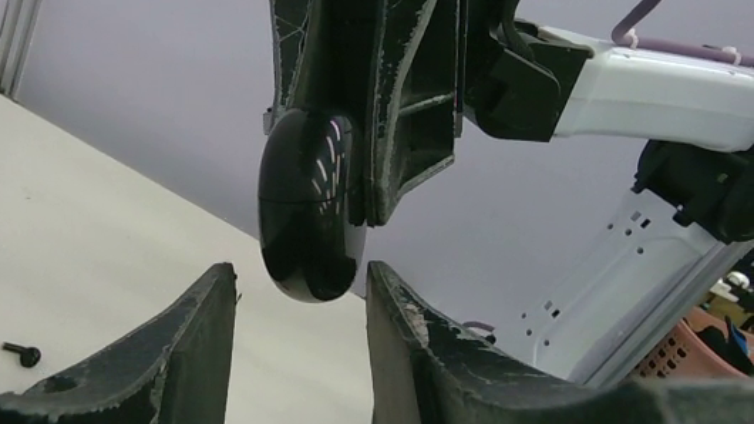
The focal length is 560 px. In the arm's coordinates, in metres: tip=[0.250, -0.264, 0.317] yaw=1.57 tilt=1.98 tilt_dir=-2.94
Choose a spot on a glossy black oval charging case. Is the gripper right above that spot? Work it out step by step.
Glossy black oval charging case: at (309, 184)
Going straight down, the gripper lands at: (298, 272)
Offset right in the image ≈ -0.011 m
Offset up in the image ≈ -0.013 m, after correcting for the viewing angle (in raw pixels, the point is above the landing spot)
Image right, in the arm's axes = (cos(yaw), sin(yaw)) = (cos(1.57), sin(1.57)) = (0.001, 1.000)
Image up, in the arm's axes = (-sin(yaw), cos(yaw)) = (-1.000, 0.001)
Move = offset right * image right + offset up * image up = -0.011 * (0.001, 1.000) + (-0.013) * (-1.000, 0.001) = (0.013, -0.011) m
New position = tip + move = (0.250, -0.264) + (0.013, -0.011) = (0.263, -0.275) m
Distance to move = sqrt(0.013^2 + (-0.011)^2) = 0.017 m
Lined up (within 0.02 m)? 0.017 < 0.02, so yes
